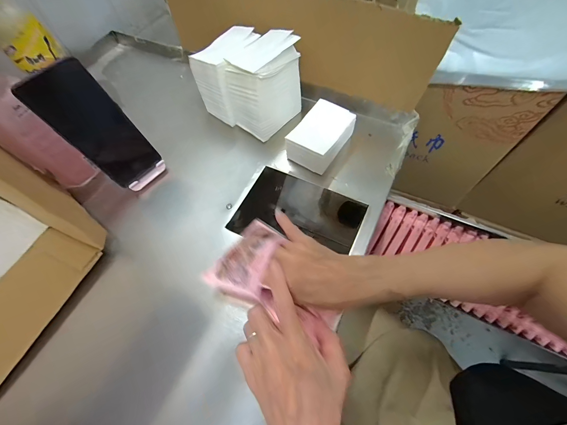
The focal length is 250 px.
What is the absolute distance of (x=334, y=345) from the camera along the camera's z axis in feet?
0.83

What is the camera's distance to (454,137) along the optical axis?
0.52m

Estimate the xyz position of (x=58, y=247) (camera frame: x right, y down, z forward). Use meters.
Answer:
(-0.336, 0.052, 0.371)

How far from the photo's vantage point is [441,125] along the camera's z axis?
50.8cm

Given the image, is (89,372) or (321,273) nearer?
(321,273)

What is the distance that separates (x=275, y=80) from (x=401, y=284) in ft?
1.09

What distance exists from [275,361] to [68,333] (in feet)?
1.69

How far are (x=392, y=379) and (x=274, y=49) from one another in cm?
53.4

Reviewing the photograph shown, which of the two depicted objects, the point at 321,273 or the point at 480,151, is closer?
the point at 321,273

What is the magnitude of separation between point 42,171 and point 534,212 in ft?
3.19

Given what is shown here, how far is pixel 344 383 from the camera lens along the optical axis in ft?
0.76

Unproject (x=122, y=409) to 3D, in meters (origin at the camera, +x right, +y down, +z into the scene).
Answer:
(-0.368, 0.449, 0.568)

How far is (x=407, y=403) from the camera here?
366 millimetres

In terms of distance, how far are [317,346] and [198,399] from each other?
25.96 inches

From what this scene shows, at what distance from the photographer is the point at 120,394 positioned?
57.7cm

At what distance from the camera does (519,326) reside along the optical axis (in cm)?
35.5

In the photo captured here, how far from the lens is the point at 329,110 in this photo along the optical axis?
0.39 meters

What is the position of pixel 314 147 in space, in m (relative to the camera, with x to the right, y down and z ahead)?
(0.046, -0.095, 0.360)

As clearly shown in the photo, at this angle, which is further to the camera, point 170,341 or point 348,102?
point 170,341

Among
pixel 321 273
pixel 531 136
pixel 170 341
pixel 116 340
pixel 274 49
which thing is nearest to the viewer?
pixel 321 273

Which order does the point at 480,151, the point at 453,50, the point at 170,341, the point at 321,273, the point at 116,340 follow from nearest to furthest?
the point at 321,273
the point at 453,50
the point at 480,151
the point at 116,340
the point at 170,341

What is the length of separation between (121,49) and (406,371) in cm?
88.6

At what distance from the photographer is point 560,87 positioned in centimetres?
37.2
